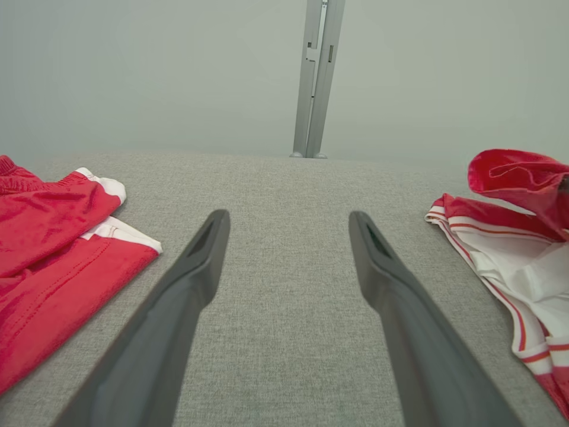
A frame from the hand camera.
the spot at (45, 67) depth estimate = 60.1 centimeters
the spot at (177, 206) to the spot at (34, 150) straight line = 68.2 centimeters
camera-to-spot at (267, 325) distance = 20.4 centimeters
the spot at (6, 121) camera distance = 66.0 centimeters
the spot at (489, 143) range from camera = 80.4 centimeters
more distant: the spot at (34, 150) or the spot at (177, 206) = The spot at (34, 150)
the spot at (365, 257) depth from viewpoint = 8.8 centimeters
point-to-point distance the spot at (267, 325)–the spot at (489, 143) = 88.6 centimeters
